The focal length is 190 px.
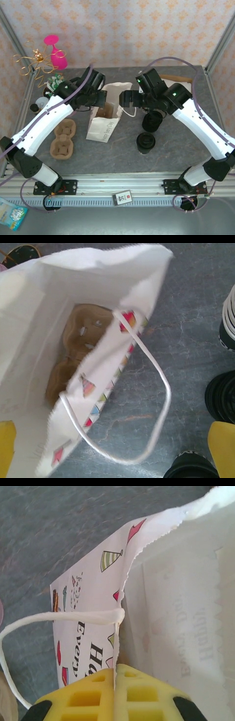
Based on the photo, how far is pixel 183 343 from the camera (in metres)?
0.37

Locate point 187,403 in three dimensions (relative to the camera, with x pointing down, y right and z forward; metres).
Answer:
(0.078, 0.127, 0.353)

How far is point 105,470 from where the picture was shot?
1.244 feet

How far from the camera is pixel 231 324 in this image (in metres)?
0.23

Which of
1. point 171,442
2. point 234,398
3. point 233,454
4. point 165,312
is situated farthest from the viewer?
point 165,312

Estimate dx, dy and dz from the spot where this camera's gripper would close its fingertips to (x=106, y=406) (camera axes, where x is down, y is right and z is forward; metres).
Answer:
(0.061, -0.021, 0.306)

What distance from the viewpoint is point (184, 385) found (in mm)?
359

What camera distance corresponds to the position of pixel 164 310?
1.285 feet

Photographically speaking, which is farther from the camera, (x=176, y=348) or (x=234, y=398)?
(x=176, y=348)

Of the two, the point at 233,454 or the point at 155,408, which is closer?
the point at 233,454

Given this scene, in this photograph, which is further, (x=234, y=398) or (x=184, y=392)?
(x=184, y=392)

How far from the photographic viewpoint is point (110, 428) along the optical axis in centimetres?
38.9

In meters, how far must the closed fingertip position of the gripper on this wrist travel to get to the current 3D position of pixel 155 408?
0.29

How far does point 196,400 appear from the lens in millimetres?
349

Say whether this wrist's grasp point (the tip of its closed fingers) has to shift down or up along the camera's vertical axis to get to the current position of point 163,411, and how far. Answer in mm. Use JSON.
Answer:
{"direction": "down", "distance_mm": 59}

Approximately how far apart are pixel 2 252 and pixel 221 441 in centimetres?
67.1

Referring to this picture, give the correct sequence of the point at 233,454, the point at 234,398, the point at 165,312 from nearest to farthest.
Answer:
the point at 233,454 < the point at 234,398 < the point at 165,312

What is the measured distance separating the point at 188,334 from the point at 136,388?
0.14 metres

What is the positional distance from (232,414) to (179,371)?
4.79 inches

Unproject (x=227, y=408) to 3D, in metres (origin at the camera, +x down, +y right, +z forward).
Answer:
(0.066, 0.151, 0.266)

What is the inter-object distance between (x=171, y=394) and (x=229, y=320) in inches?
6.88

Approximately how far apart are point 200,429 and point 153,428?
0.08 meters

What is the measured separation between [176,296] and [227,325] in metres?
0.17

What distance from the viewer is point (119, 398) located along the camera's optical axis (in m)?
0.39

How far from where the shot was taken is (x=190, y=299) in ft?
1.24

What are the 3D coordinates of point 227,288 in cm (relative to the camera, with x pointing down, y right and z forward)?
(-13.5, 20.7, 36.0)

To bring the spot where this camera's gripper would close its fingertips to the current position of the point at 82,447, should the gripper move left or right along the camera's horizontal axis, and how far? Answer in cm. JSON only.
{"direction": "left", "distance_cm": 7.2}
